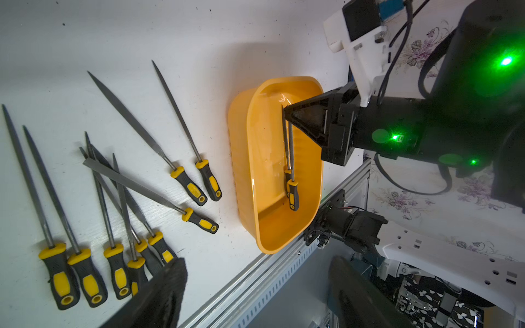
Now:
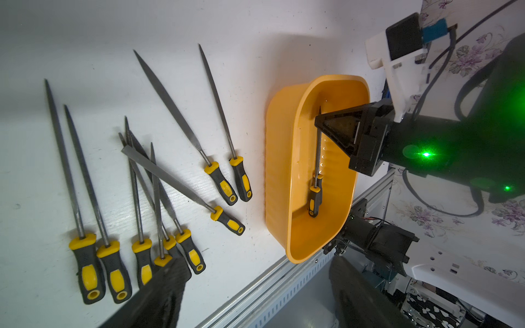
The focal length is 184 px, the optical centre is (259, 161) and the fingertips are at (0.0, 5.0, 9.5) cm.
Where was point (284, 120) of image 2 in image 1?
[240, 121]
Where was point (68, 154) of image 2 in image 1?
[30, 171]
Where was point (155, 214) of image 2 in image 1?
[124, 220]
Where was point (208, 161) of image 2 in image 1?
[173, 166]
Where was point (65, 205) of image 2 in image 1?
[32, 218]
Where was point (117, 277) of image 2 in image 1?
[91, 282]
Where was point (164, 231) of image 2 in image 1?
[135, 235]
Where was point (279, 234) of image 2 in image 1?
[251, 229]
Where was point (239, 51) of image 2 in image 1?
[193, 63]
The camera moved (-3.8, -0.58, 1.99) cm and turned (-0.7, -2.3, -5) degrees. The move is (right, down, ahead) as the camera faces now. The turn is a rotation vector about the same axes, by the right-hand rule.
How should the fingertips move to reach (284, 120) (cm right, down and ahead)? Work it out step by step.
Same point in image 1: (240, 121)
Lens distortion: small
With the camera's turn undone = (240, 121) rotated by (0.7, 2.3, 5) degrees = (251, 118)
Disparity in x = 251 - 284 = -33 px
Pixels from centre = 251 - 259 = -8 px
Depth = (focal length * move right - pixels from centre * move ahead) / disparity = (184 * (-3.8) - (-8) * 1.99) / (-33) = (-699.2 - (-15.92)) / (-33) = -683.28 / (-33) = 20.7 cm
Right of the camera ~ 2.8 cm
Down from the camera ~ -4.4 cm
From the fingertips = (right, down, depth) - fingertips = (2.8, -4.4, 20.7) - (0.0, 5.0, 9.5) = (2.8, -9.4, 11.2) cm
Between the fingers? no
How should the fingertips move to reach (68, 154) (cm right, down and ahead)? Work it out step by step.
Same point in image 1: (30, 171)
Lens distortion: small
With the camera's turn undone = (30, 171) rotated by (0.7, 2.3, 5) degrees = (48, 150)
Disparity in x = 48 - 68 = -20 px
Pixels from centre = 48 - 259 = -211 px
Depth = (focal length * move right - pixels from centre * move ahead) / disparity = (184 * (-3.8) - (-211) * 1.99) / (-20) = (-699.2 - (-419.89)) / (-20) = -279.31 / (-20) = 14.0 cm
Right of the camera = (x - centre x) * depth / focal length = (68 - 259) * 14.0 / 184 = -14.5 cm
Down from the camera = (y - centre y) * depth / focal length = (154 - 161) * 14.0 / 184 = -0.5 cm
From the fingertips = (right, down, depth) - fingertips = (-14.5, -0.5, 14.0) - (0.0, 5.0, 9.5) = (-14.5, -5.5, 4.5) cm
Between the fingers? no
